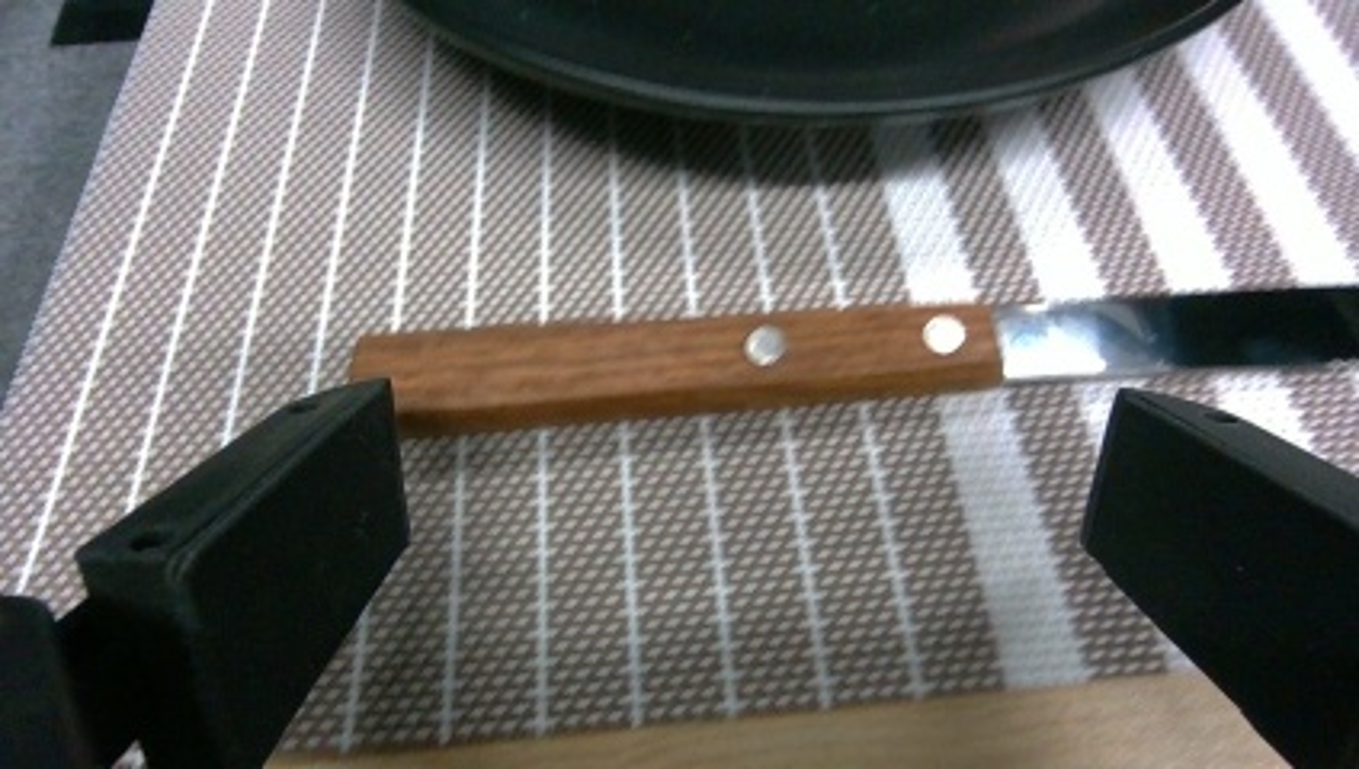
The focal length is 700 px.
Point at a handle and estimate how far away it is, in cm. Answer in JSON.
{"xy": [501, 376], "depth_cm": 10.1}
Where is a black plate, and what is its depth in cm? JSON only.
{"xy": [748, 59], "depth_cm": 12.5}
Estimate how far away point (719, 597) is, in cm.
9.8
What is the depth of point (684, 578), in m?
0.10
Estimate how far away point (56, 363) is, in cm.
11.6
